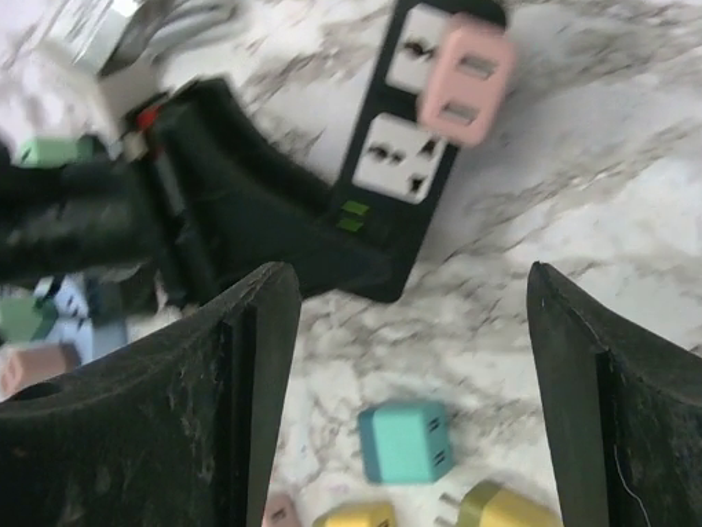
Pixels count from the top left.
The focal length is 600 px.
- Would the gripper's fingertips be short of the pink plug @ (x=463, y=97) after a 5 inches push forward? Write 1 for yes and 0 for no.
= 0
- Would a leftward move of the gripper carry it away from the pink plug? Write 1 for yes and 0 for no.
= 1
